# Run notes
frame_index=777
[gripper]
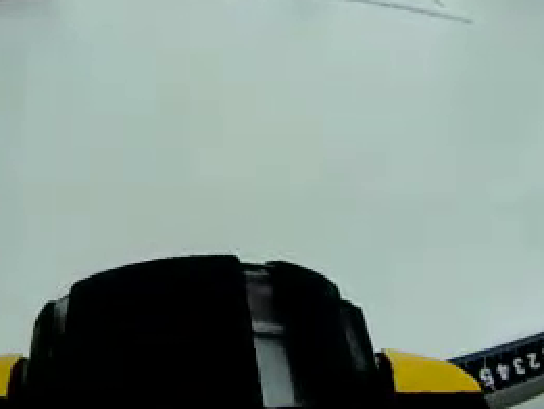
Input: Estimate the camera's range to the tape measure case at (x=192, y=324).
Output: Approx. 3.1 inches
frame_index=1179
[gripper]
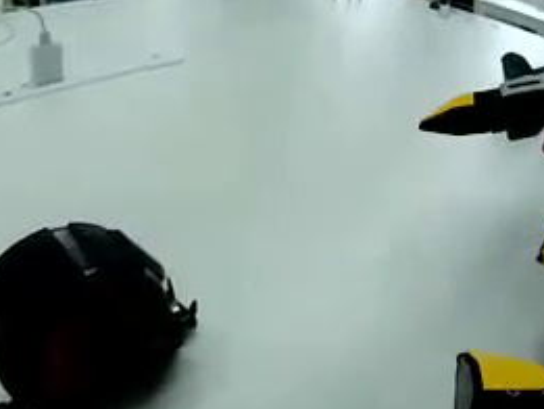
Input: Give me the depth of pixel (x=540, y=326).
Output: Approx. 10.5 inches
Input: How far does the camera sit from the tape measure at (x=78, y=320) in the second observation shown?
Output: Approx. 5.9 inches
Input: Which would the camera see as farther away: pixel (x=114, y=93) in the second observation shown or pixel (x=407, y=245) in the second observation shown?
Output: Pixel (x=114, y=93) in the second observation shown
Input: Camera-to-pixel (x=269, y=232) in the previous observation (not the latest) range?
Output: Approx. 8.2 inches
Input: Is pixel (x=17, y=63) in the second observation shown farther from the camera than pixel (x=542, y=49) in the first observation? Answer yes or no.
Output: Yes
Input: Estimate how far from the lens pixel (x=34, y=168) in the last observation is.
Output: Approx. 13.8 inches
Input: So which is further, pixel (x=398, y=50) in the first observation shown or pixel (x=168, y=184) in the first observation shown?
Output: Pixel (x=398, y=50) in the first observation shown
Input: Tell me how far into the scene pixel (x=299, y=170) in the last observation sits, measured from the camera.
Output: Approx. 16.0 inches
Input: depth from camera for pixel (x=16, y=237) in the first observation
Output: Approx. 6.9 inches
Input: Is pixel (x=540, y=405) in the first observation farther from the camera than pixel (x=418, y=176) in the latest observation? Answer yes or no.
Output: No
